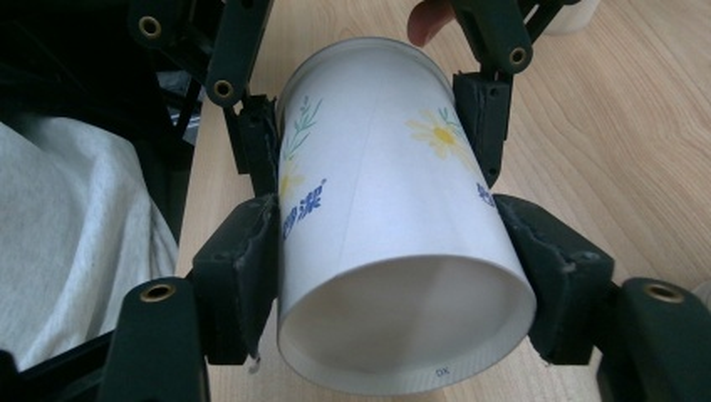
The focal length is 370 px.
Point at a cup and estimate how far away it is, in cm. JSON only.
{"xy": [408, 298], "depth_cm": 6.9}
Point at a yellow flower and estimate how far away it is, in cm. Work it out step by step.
Pixel: (435, 131)
Opposite edges: (424, 122), (475, 162)
Apparent size = sqrt((475 - 424)**2 + (162 - 122)**2) = 65 px
True size ~ 1.6 cm
Distance from the camera = focal length * true size / apparent size = 370 * 1.6 / 65 = 9.1 cm
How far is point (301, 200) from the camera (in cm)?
7.9
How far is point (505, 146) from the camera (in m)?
0.225
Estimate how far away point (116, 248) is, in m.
0.211
